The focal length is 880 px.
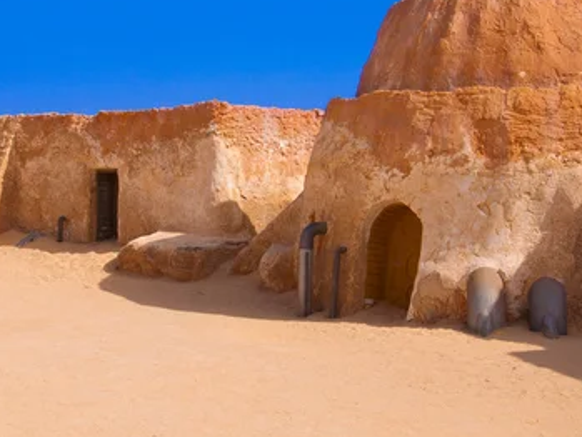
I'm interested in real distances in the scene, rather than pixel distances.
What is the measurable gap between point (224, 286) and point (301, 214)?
5.28ft

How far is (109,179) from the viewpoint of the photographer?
16.2 m

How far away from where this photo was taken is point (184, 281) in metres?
12.8

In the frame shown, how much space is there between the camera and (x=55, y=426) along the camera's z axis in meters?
6.05

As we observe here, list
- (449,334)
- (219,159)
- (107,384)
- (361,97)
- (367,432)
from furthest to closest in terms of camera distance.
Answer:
(219,159), (361,97), (449,334), (107,384), (367,432)

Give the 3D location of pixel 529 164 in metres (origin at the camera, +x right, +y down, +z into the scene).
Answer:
(2.47, -0.56, 9.19)

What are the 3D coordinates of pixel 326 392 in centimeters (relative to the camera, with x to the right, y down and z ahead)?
(28, 139, 700)

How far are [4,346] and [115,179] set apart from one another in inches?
307

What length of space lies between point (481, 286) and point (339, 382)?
7.39 ft

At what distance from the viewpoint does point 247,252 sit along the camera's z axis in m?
12.9

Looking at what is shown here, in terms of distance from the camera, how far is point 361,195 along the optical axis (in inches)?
397

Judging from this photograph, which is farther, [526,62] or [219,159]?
[219,159]

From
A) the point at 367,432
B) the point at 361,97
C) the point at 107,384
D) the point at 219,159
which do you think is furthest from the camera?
the point at 219,159

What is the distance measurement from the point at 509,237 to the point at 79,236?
29.2 feet

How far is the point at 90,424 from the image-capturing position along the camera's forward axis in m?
6.10

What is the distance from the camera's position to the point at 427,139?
9545 millimetres

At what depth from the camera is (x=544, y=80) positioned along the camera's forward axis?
32.4 ft

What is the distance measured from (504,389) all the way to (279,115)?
8821 mm

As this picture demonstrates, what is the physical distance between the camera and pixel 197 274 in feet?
42.0

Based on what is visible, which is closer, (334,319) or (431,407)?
(431,407)

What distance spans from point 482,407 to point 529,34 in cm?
503

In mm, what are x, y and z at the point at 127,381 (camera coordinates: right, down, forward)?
(-1379, 1371, 7343)
